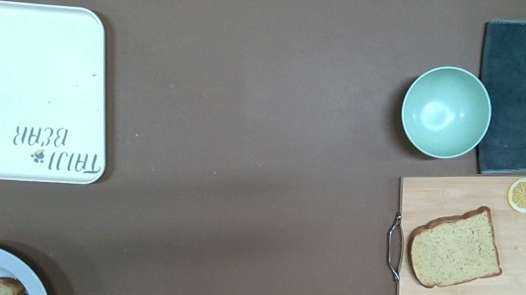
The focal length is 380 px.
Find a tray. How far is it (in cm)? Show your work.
Location: (52, 122)
Edge pixels: (52, 6), (52, 181)
Size in pixels = 181 - 6 = 175 px
Real size ≈ 26.6 cm
Depth = focal length · real size / size in pixels = 380 · 26.6 / 175 = 57.8 cm
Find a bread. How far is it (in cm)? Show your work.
Location: (453, 251)
Edge pixels: (409, 258), (494, 240)
Size in pixels = √((494 - 409)² + (258 - 240)²) = 87 px
Real size ≈ 14.3 cm
Depth = focal length · real size / size in pixels = 380 · 14.3 / 87 = 62.5 cm
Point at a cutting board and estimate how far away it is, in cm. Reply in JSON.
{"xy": [428, 199], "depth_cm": 61.3}
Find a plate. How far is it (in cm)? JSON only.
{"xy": [13, 267], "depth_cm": 58.6}
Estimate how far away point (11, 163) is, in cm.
59.3
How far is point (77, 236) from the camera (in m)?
0.61
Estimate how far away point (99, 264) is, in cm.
62.1
